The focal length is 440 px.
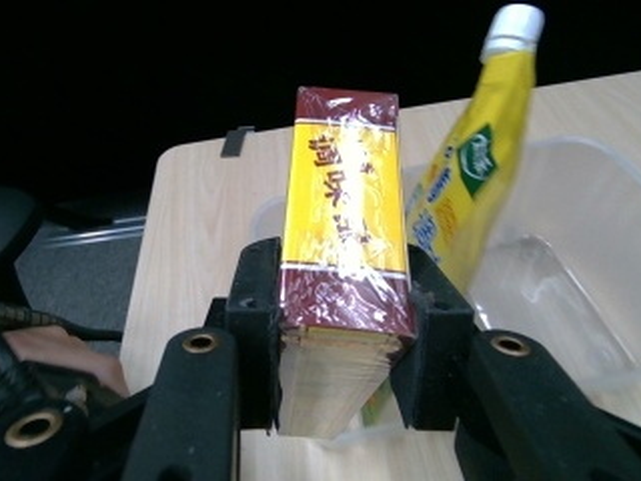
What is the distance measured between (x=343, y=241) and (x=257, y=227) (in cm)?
20.2

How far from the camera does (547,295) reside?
1.084 feet

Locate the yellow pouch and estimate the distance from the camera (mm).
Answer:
[471, 169], 189 mm

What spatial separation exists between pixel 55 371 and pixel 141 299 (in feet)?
0.626

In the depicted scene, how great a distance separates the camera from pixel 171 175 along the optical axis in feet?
1.496

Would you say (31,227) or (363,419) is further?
(31,227)

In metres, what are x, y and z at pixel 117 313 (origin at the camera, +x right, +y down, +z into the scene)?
(-0.527, 0.189, 1.087)

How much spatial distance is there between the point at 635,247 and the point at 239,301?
29.2 cm

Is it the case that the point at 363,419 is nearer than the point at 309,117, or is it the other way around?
the point at 309,117

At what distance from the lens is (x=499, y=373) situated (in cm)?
6.5

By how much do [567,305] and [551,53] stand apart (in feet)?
3.003

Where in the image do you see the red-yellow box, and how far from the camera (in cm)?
(343,229), 8.7 cm

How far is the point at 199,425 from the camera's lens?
5.2cm

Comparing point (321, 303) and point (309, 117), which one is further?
point (309, 117)

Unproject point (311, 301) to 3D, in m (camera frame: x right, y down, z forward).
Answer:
(-0.002, 0.011, 0.078)

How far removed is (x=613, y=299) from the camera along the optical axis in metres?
0.308

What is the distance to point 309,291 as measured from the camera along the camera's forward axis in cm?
7.9

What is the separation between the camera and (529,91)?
0.183 metres

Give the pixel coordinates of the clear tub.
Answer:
(605,263)

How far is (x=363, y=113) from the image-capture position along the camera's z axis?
0.106 metres
